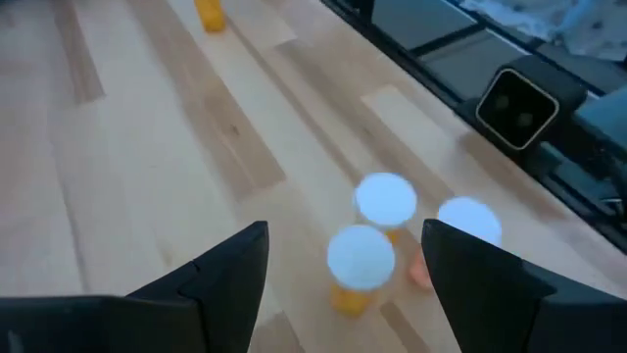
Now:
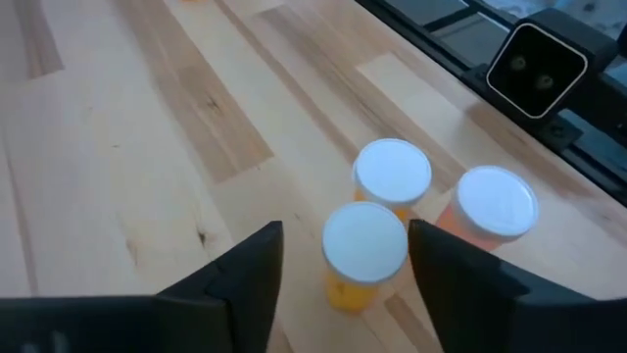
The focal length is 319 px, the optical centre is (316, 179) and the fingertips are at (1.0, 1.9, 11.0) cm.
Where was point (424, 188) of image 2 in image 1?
[410, 214]
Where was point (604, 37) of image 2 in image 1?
[575, 83]
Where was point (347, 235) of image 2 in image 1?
[347, 250]
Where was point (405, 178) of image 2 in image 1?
[394, 206]
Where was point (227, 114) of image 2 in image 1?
[246, 139]
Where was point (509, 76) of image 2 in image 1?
[495, 113]
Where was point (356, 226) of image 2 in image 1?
[354, 244]
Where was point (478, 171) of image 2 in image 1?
[454, 202]
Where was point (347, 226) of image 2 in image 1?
[347, 243]
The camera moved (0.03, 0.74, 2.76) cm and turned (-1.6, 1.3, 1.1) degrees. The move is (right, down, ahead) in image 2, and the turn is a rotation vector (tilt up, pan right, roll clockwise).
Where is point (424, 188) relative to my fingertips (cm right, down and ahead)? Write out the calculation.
Same point in image 1: (410, 214)
Lens distortion: small
Without the rotation = (410, 214) rotated by (1.6, -1.3, -1.1) degrees = (403, 203)
Shift in x = 403 - 424 = -21 px
Pixels from centre = 403 - 316 = 87 px
Depth = (focal length * move right - pixels from centre * move ahead) / shift = (319 * 0.03 - 87 * 2.76) / (-21) = (9.57 - 240.12) / (-21) = -230.55 / (-21) = 11.0 cm
Right of the camera = (x - centre x) * depth / focal length = (424 - 316) * 11.0 / 319 = 3.7 cm
Down from the camera = (y - centre y) * depth / focal length = (188 - 179) * 11.0 / 319 = 0.3 cm
Offset = (right, down, depth) - fingertips = (3.7, 0.3, 11.0) - (1.0, 1.9, 11.0) = (2.7, -1.6, 0.0) cm
Between the fingers? maybe
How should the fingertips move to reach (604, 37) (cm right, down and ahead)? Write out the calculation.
Same point in image 1: (575, 83)
Lens distortion: small
Without the rotation = (575, 83) rotated by (1.6, -1.3, -1.1) degrees = (564, 70)
Shift in x = 564 - 604 = -40 px
Pixels from centre = 564 - 316 = 248 px
Depth = (focal length * move right - pixels from centre * move ahead) / shift = (319 * 0.03 - 248 * 2.76) / (-40) = (9.57 - 684.48) / (-40) = -674.91 / (-40) = 16.9 cm
Right of the camera: about 15.5 cm
Down from the camera: about -7.6 cm
Offset = (right, down, depth) - fingertips = (15.5, -7.6, 16.9) - (1.0, 1.9, 11.0) = (14.5, -9.5, 5.9) cm
Between the fingers? no
